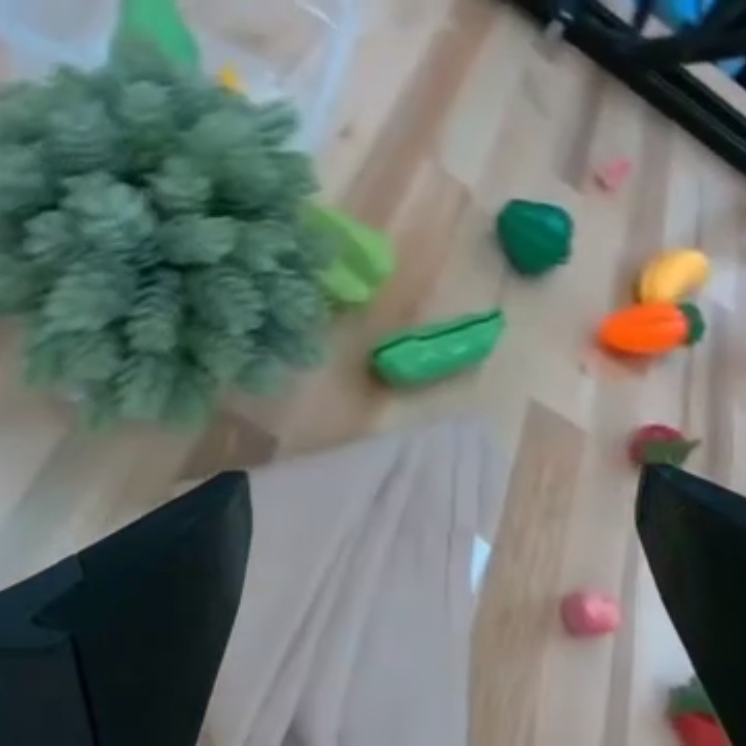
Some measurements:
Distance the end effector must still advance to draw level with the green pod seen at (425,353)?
0.263 meters.
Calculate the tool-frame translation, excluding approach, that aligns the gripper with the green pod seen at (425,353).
0.014 meters right; 0.059 meters down.
